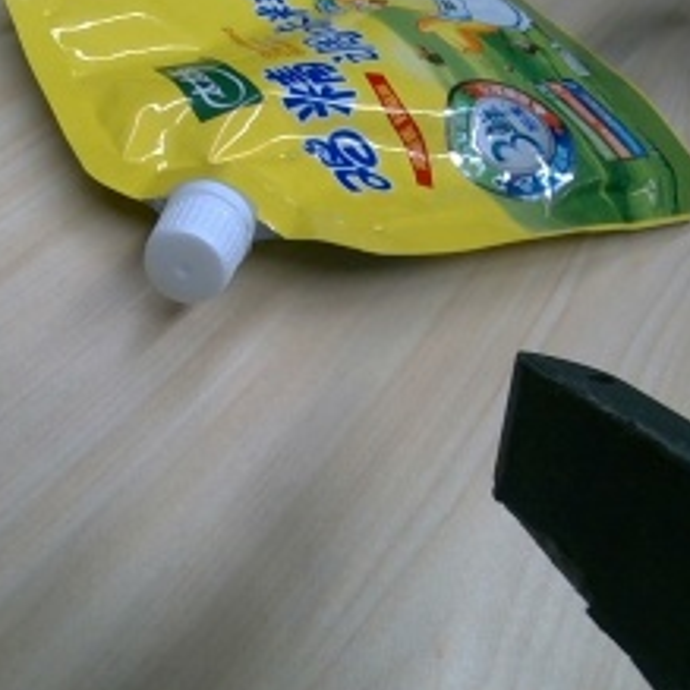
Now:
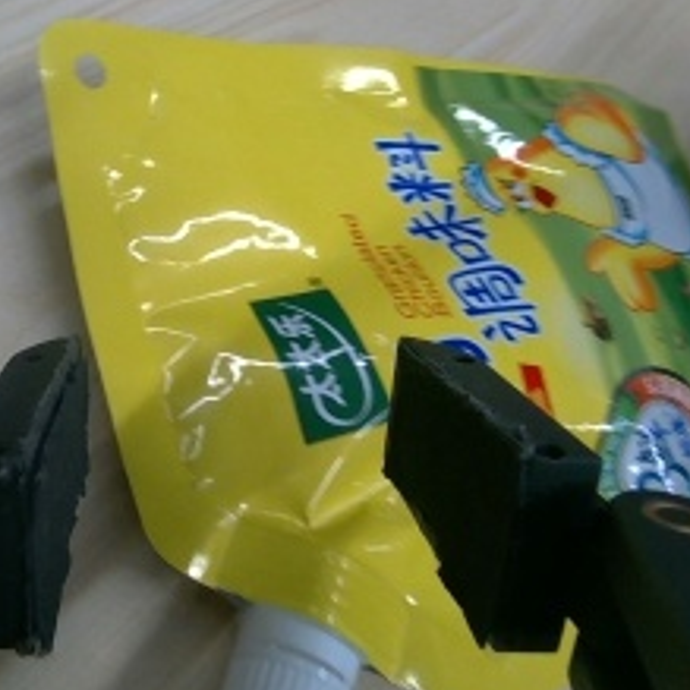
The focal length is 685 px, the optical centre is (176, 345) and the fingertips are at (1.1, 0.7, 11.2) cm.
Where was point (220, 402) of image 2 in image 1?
[139, 115]
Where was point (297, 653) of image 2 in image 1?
[205, 193]
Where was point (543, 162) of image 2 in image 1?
out of view
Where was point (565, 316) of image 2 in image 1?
[401, 52]
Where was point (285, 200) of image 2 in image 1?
[179, 22]
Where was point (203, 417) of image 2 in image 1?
[126, 122]
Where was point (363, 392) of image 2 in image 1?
[239, 88]
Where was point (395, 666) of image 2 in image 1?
[288, 231]
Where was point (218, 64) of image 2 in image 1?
out of view
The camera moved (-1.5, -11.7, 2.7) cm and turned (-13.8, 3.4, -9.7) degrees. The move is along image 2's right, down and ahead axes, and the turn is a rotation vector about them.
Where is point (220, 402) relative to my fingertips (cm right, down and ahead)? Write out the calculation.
In image 1: (139, 115)
Lens distortion: small
Corrected for the turn = (139, 115) rotated by (13.8, -3.4, 9.7) degrees = (151, -97)
Disparity in y = -97 - 402 = -499 px
Pixels from centre = -97 - 345 = -442 px
Depth = (focal length × move down - pixels from centre × move ahead) / disparity = (685 × (-11.7) - (-442) × 2.7) / (-499) = (-8014.5 - (-1193.4)) / (-499) = -6821.1 / (-499) = 13.7 cm
Right of the camera = (x - centre x) × depth / focal length = (220 - 176) × 13.7 / 685 = 0.9 cm
Down from the camera = (y - centre y) × depth / focal length = (402 - 345) × 13.7 / 685 = 1.1 cm
Offset = (right, down, depth) - fingertips = (0.9, 1.1, 13.7) - (1.1, 0.7, 11.2) = (-0.2, 0.4, 2.5) cm
Is that point where the fingertips would close? no
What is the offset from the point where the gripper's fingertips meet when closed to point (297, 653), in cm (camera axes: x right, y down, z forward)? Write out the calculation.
In image 1: (205, 193)
Lens distortion: small
Corrected for the turn = (205, 193) rotated by (13.8, -3.4, 9.7) degrees = (207, 12)
Disparity in y = 12 - 653 = -641 px
Pixels from centre = 12 - 345 = -333 px
Depth = (focal length × move down - pixels from centre × move ahead) / disparity = (685 × (-11.7) - (-333) × 2.7) / (-641) = (-8014.5 - (-899.1)) / (-641) = -7115.4 / (-641) = 11.1 cm
Right of the camera = (x - centre x) × depth / focal length = (297 - 176) × 11.1 / 685 = 2.0 cm
Down from the camera = (y - centre y) × depth / focal length = (653 - 345) × 11.1 / 685 = 5.0 cm
Offset = (right, down, depth) - fingertips = (2.0, 5.0, 11.1) - (1.1, 0.7, 11.2) = (0.9, 4.3, -0.1) cm
Is that point where the fingertips would close? no
